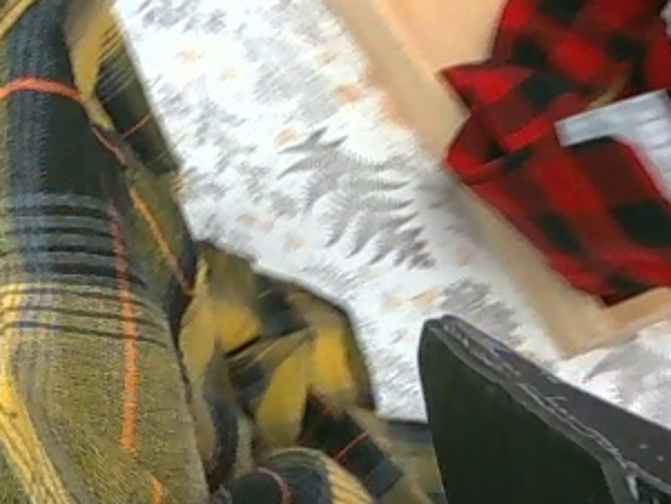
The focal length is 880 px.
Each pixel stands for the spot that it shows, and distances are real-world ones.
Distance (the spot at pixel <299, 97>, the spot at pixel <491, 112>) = 17.2 cm
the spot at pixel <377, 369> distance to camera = 66.1 cm
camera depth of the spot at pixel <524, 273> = 72.3 cm
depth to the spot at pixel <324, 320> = 63.6 cm
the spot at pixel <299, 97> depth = 77.8 cm
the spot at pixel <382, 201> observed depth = 74.3 cm
